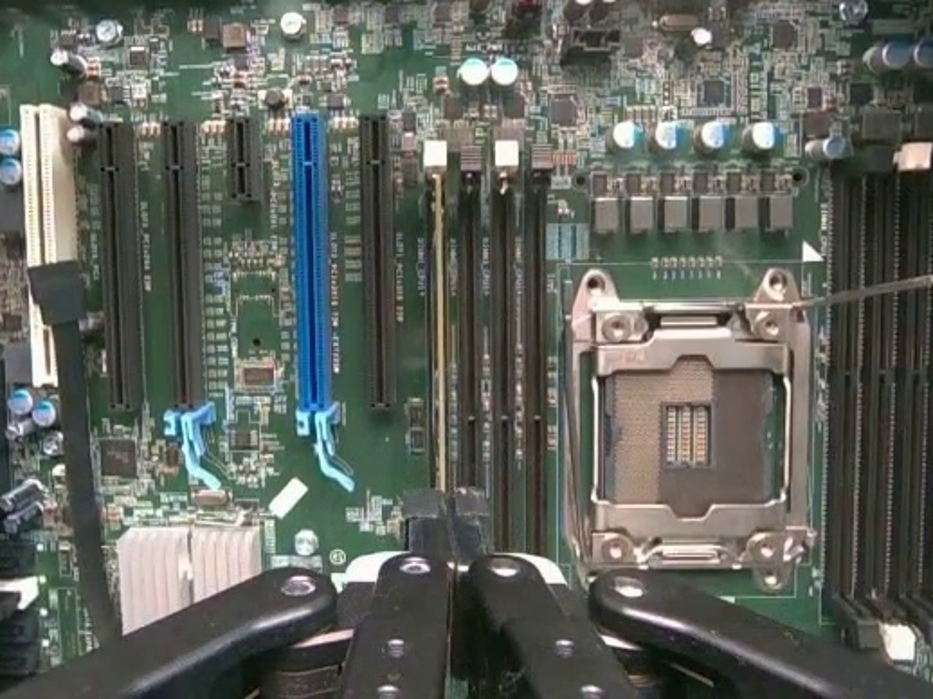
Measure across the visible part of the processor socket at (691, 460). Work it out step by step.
Real size: about 8.4 cm
Endpoints: (690, 300), (692, 569)
Size in the image = sqrt((692 - 690)^2 + (569 - 300)^2) = 269 px
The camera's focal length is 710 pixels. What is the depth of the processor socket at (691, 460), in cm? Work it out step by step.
Depth = focal length * real size / size in the image = 710 * 8.4 / 269 = 22.2 cm
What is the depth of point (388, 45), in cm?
22.0
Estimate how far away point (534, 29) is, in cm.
21.4
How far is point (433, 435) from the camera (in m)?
0.225
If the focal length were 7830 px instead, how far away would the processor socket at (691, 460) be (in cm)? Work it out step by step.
Depth = focal length * real size / size in the image = 7830 * 8.4 / 269 = 244.5 cm
